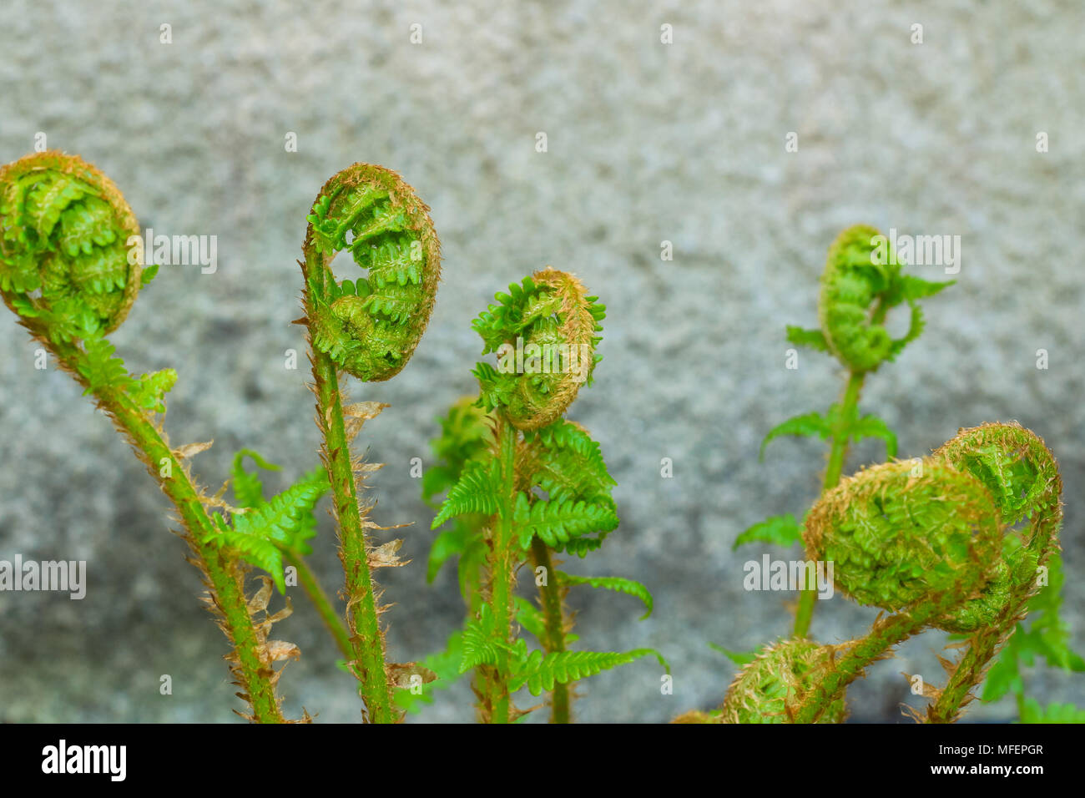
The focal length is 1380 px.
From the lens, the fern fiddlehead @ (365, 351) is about 0.297 meters away.
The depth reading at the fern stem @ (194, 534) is 0.297 meters.
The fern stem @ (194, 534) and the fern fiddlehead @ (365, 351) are 0.054 meters apart.
